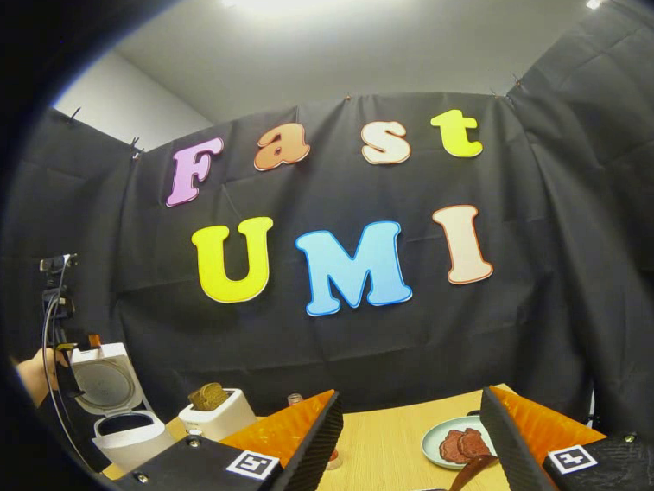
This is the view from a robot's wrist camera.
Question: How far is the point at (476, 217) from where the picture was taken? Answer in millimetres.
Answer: 874 mm.

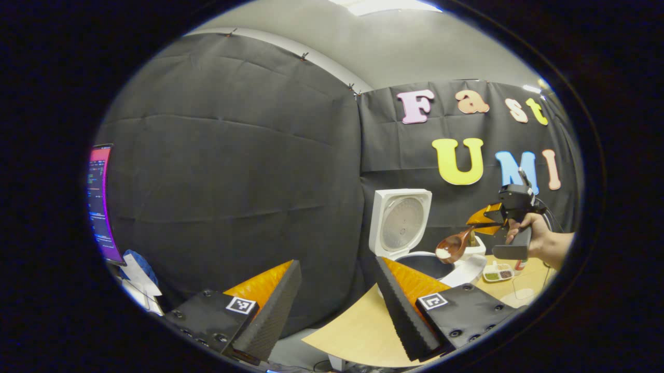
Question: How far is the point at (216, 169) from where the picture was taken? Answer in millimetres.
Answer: 496 mm.

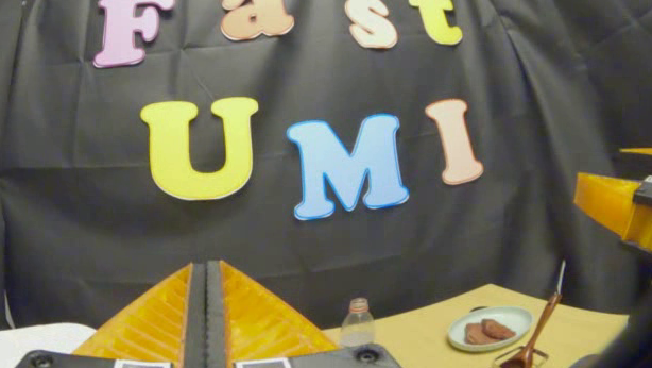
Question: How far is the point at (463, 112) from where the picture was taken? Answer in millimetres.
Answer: 1024 mm.

